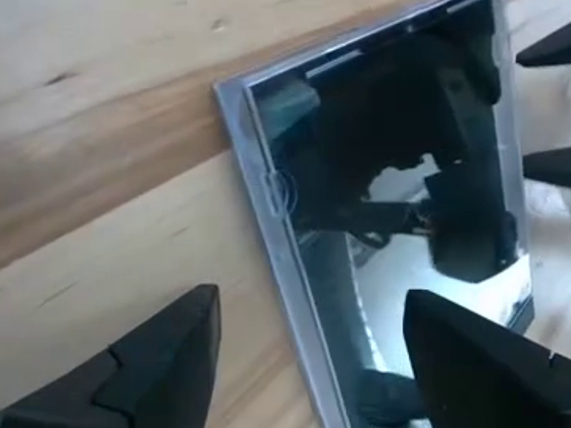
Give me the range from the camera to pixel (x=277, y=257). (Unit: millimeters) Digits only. 118
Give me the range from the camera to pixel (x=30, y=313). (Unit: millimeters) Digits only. 81
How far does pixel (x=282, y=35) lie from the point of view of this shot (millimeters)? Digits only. 114
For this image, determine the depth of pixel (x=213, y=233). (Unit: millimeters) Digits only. 105
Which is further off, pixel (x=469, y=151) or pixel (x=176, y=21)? pixel (x=469, y=151)
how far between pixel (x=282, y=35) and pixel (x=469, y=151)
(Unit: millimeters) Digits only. 96
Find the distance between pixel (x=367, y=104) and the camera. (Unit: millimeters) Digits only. 137
